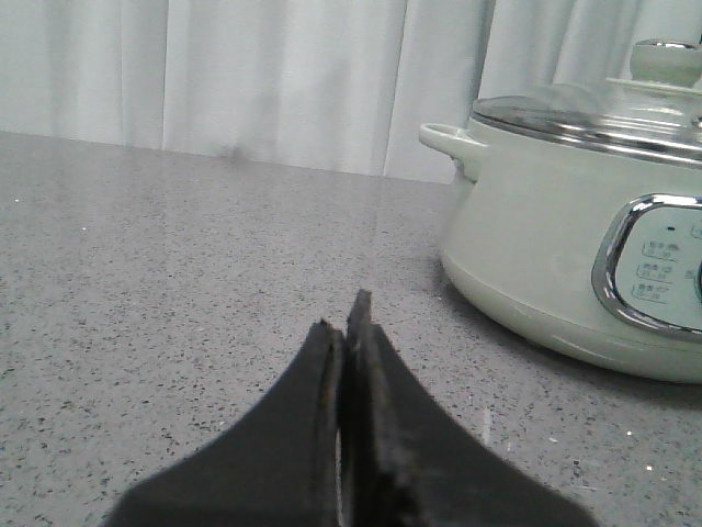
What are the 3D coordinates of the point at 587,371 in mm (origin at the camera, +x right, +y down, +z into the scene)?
(141, 79, 325)

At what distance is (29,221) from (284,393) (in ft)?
1.496

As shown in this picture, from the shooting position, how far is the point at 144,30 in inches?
27.82

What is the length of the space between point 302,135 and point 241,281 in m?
0.418

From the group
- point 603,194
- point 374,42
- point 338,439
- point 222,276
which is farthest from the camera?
point 374,42

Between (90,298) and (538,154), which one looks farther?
(90,298)

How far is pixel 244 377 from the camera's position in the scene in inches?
11.01

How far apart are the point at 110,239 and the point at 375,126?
0.426m

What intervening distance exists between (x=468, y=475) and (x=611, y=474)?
0.224 m

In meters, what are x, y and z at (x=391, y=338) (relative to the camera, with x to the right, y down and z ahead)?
(0.024, 0.062, 0.335)

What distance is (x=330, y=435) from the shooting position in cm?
8.2

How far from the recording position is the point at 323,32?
72.0 cm

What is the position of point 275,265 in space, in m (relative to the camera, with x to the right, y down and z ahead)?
(-0.060, 0.021, 0.426)

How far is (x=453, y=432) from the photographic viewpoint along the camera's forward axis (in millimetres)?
72

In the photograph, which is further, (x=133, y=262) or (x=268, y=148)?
(x=268, y=148)

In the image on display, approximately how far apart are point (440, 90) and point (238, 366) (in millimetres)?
559

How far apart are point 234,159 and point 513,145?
0.528m

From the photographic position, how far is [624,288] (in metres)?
0.279

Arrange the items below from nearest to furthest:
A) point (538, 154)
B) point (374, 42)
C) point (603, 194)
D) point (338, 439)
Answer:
point (338, 439) < point (603, 194) < point (538, 154) < point (374, 42)

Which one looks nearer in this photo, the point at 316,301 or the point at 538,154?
the point at 538,154

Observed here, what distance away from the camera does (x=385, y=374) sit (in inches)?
3.61

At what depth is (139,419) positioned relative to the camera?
0.790 feet

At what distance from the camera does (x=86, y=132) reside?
75.3 centimetres
